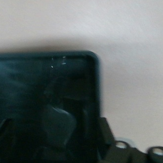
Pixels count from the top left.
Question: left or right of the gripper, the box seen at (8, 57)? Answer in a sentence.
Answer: With respect to the fingers, the box seen at (8, 57) is located on the left.

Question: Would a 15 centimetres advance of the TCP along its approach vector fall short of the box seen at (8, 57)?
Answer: Nope

